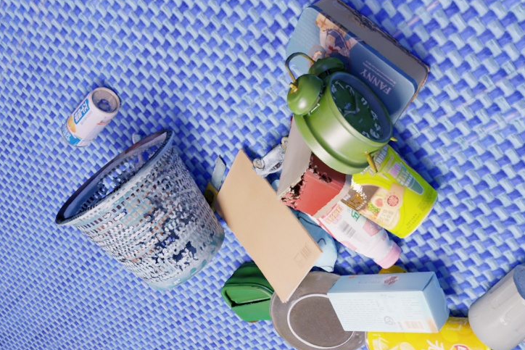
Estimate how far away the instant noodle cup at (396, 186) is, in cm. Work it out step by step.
Opposite edges: (354, 174), (413, 231)
Real size parallel to the image plane ≈ 11.0 cm
Apparent size = sqrt((413 - 354)^2 + (231 - 174)^2) = 82 px
Focal length ≈ 670 px
Distance from the camera = focal length * real size / apparent size = 670 * 11.0 / 82 = 89.9 cm
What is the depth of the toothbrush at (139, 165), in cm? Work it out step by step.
Opposite edges: (137, 133), (147, 216)
Real size parallel to the image plane ≈ 15.0 cm
Apparent size = sqrt((147 - 137)^2 + (216 - 133)^2) = 84 px
Distance from the camera = focal length * real size / apparent size = 670 * 15.0 / 84 = 119.6 cm
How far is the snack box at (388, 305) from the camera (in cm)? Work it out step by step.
Opposite edges: (330, 303), (446, 298)
Real size parallel to the image plane ≈ 17.2 cm
Apparent size = sqrt((446 - 330)^2 + (303 - 298)^2) = 116 px
Distance from the camera = focal length * real size / apparent size = 670 * 17.2 / 116 = 99.3 cm
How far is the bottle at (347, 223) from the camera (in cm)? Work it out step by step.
Opposite edges: (299, 180), (401, 252)
Real size parallel to the image plane ≈ 18.0 cm
Apparent size = sqrt((401 - 299)^2 + (252 - 180)^2) = 125 px
Distance from the camera = focal length * real size / apparent size = 670 * 18.0 / 125 = 96.5 cm
